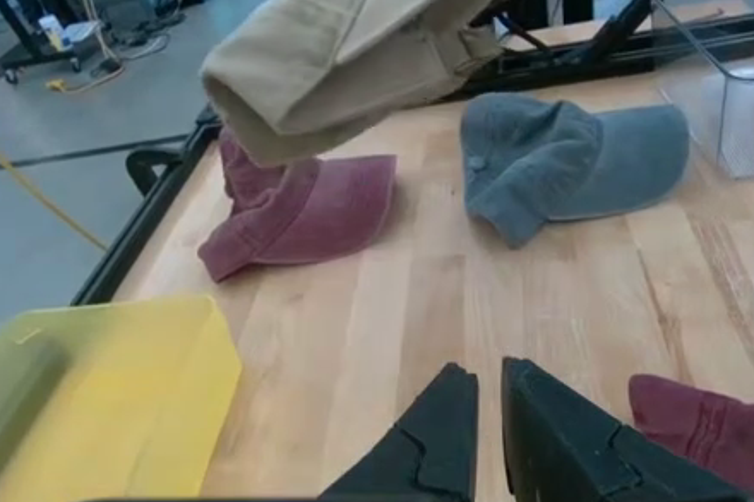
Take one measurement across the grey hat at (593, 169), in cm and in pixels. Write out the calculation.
Real size: about 19.8 cm
Edge pixels: (465, 169), (684, 169)
Apparent size = 684 - 465 = 219 px
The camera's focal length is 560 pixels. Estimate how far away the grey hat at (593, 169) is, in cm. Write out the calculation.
Distance from the camera = focal length * real size / apparent size = 560 * 19.8 / 219 = 50.6 cm
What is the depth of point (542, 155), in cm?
47.9
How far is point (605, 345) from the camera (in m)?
0.386
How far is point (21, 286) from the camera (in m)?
2.112
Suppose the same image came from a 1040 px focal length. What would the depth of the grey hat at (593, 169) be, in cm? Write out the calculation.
Distance from the camera = focal length * real size / apparent size = 1040 * 19.8 / 219 = 94.0 cm
